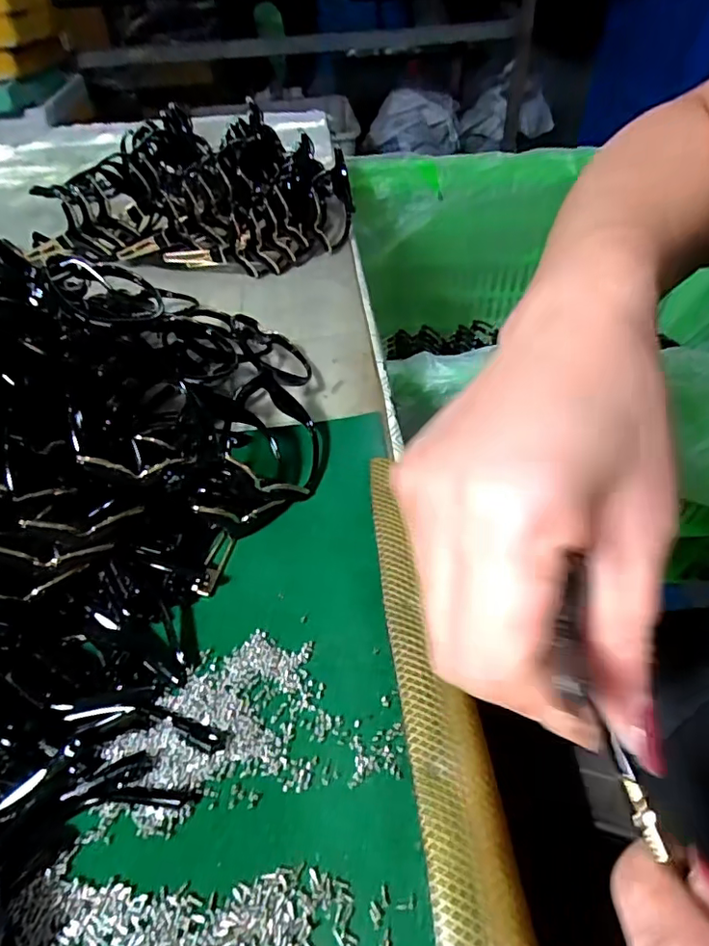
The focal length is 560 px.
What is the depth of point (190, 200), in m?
0.44
